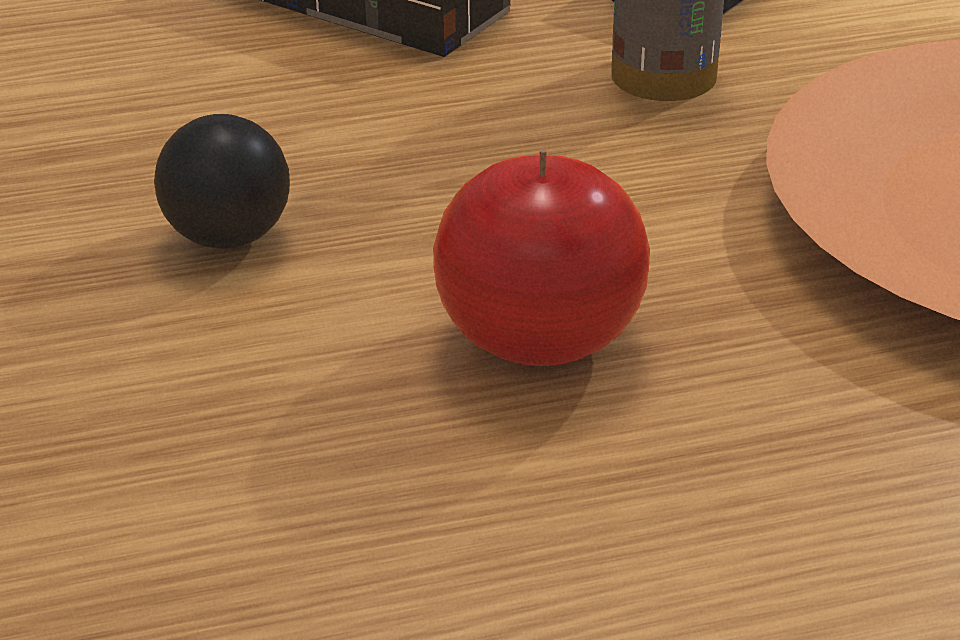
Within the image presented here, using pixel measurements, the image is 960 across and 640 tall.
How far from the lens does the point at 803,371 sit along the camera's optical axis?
625 millimetres

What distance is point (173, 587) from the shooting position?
536mm

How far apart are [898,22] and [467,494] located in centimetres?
42.9

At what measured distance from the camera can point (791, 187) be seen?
2.269 ft

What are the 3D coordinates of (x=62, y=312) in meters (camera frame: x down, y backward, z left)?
(-0.003, -0.660, 0.170)

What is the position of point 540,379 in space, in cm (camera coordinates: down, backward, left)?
(2.3, -62.2, -2.3)

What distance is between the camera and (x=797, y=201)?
26.87 inches

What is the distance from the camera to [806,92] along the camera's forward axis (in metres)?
0.754

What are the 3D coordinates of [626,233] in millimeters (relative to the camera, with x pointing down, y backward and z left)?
(-32, -594, -54)

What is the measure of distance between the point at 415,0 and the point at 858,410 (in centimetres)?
34.1

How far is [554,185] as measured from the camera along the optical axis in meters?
0.592

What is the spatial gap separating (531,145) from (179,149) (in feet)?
0.584

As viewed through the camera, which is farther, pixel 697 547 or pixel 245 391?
pixel 245 391

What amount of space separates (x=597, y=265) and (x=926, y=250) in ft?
0.580

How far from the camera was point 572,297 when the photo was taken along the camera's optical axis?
58.3cm

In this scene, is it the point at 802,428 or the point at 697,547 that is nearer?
the point at 697,547

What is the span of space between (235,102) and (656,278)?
0.809 feet

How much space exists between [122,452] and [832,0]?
0.489 meters

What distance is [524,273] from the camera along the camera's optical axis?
22.84 inches

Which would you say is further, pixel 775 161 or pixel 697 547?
pixel 775 161

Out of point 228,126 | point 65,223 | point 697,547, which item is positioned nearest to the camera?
point 697,547

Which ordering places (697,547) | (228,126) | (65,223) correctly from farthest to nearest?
(65,223)
(228,126)
(697,547)

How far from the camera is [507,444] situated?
0.592m
